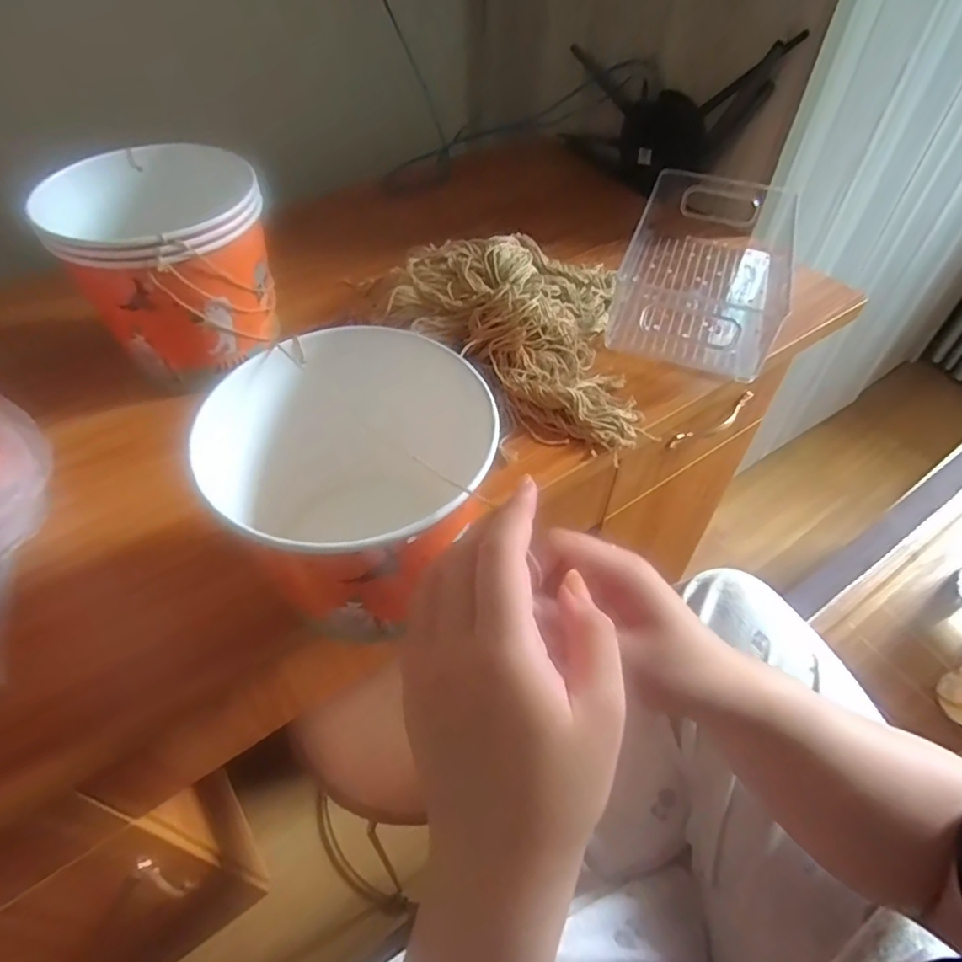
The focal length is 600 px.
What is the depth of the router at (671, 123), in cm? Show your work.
Endpoints: (570, 50), (808, 35)
Actual size ≈ 29.9 cm
Apparent size = √((808 - 570)² + (50 - 35)²) = 238 px
Depth = focal length × actual size / apparent size = 600 × 29.9 / 238 = 75.4 cm
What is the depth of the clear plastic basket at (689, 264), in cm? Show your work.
Endpoints: (730, 179), (682, 367)
Actual size ≈ 21.0 cm
Apparent size = √((730 - 682)² + (367 - 179)²) = 194 px
Depth = focal length × actual size / apparent size = 600 × 21.0 / 194 = 64.9 cm
